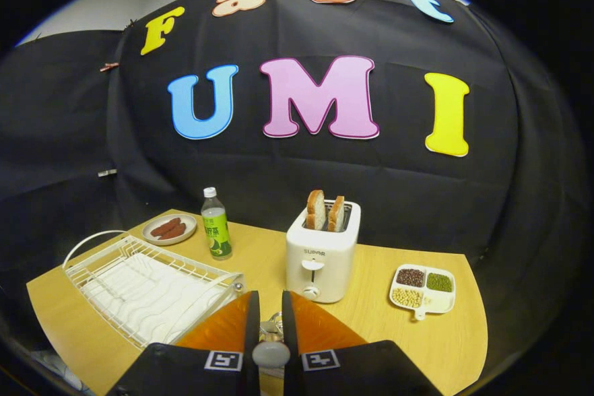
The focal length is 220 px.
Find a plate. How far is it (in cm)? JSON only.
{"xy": [164, 219], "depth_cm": 76.8}
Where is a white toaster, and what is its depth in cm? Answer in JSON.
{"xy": [320, 249], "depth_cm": 34.2}
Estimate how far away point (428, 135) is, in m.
0.497
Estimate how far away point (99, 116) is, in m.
0.789
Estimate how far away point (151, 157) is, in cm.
87.6
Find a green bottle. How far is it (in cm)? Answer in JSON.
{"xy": [212, 207], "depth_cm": 50.9}
